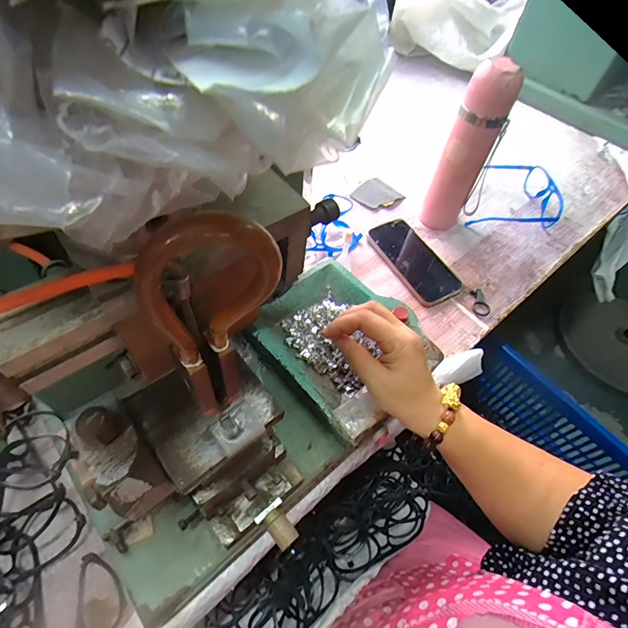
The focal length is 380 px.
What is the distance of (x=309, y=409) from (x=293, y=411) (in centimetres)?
1.8

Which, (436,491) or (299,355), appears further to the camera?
(436,491)

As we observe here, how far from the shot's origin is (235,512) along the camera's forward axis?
0.314 metres

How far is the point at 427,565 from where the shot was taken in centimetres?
44.5

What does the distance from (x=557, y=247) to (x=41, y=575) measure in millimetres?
800

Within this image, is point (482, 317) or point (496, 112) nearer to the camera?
point (496, 112)

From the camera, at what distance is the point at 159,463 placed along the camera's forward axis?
225mm

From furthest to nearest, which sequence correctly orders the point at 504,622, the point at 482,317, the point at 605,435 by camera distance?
the point at 605,435
the point at 482,317
the point at 504,622

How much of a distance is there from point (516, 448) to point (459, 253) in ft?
1.124

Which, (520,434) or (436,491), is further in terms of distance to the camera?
(520,434)

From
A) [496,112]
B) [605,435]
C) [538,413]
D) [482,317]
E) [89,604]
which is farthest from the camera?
[538,413]

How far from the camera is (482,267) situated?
0.597m

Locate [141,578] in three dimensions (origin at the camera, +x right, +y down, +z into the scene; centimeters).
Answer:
(-13.9, 21.3, 30.5)

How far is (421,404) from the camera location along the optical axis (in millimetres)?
339

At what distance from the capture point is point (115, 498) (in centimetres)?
20.8

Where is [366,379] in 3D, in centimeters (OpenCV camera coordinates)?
(4.8, 6.0, 34.9)

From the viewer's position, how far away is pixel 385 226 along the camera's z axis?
24.02 inches

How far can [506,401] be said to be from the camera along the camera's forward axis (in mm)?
983

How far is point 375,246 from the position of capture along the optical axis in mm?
592

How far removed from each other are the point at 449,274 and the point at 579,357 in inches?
45.52

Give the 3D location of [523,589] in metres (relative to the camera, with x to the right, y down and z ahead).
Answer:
(0.147, 0.193, 0.265)

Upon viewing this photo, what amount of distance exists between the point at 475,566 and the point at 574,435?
0.612 m

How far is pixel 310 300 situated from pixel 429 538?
0.344 metres
